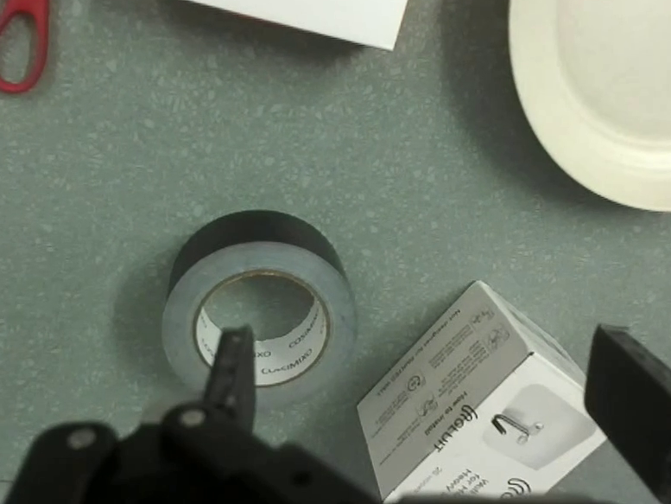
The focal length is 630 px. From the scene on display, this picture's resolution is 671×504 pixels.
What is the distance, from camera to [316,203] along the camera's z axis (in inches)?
15.85

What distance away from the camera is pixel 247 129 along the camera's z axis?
37.7 centimetres

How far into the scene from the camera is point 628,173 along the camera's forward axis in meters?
0.397

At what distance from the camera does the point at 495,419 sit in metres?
0.361

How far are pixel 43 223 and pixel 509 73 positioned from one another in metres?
0.295

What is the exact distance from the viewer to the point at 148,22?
344mm

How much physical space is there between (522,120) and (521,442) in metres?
0.192

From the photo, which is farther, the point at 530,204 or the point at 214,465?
the point at 530,204

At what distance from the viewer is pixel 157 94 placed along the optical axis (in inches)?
14.20

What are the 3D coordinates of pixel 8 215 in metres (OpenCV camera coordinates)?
(-0.199, -0.022, 0.376)

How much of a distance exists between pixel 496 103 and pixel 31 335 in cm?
33.3

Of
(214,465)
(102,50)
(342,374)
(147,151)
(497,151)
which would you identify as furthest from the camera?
(342,374)

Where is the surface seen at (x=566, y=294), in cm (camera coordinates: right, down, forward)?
(16.1, 3.0, 45.4)

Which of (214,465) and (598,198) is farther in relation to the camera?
(598,198)

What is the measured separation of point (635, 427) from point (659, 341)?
15.02 inches

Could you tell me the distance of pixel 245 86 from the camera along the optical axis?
366 millimetres

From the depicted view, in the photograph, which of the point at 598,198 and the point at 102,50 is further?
the point at 598,198

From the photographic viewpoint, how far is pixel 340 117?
38.2 cm

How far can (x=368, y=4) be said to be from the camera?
0.317 meters

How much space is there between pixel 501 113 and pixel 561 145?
41 millimetres

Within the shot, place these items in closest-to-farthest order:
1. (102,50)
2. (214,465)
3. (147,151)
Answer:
(214,465), (102,50), (147,151)

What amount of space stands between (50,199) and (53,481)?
31.7 centimetres

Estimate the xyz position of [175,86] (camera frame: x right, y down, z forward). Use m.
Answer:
(-0.092, -0.094, 0.360)
